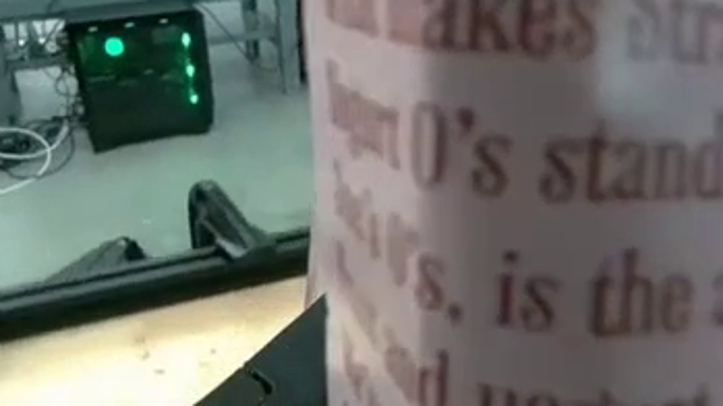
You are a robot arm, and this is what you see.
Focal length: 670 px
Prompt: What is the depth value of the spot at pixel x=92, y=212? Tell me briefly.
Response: The distance from the camera to the spot at pixel x=92, y=212 is 2412 mm.

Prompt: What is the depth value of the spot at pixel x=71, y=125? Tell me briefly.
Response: The distance from the camera to the spot at pixel x=71, y=125 is 3065 mm.

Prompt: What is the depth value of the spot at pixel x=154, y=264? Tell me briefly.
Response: The distance from the camera to the spot at pixel x=154, y=264 is 382 mm.

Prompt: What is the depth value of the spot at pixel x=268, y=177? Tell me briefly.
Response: The distance from the camera to the spot at pixel x=268, y=177 is 2616 mm.

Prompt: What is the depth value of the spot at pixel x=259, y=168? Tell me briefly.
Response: The distance from the camera to the spot at pixel x=259, y=168 is 2669 mm.

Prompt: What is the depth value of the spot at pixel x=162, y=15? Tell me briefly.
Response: The distance from the camera to the spot at pixel x=162, y=15 is 2738 mm.

